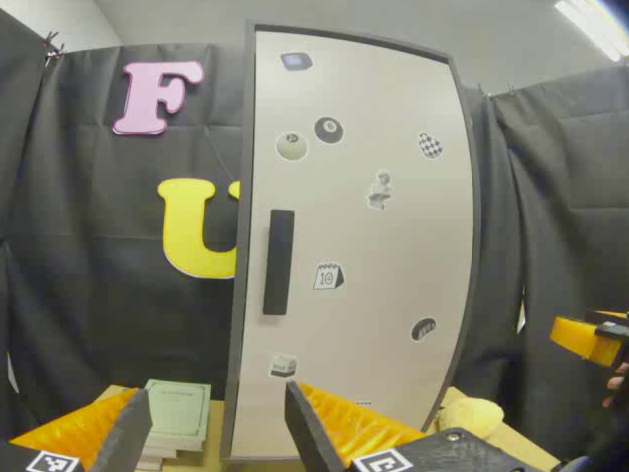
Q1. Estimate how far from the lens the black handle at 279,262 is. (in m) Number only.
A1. 0.385

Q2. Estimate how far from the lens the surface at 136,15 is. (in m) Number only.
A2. 1.823

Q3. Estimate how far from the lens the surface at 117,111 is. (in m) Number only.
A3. 0.828

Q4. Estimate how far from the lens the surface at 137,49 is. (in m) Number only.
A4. 0.880

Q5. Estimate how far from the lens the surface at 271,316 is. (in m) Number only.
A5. 0.407

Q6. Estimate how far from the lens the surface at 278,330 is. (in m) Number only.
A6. 0.409

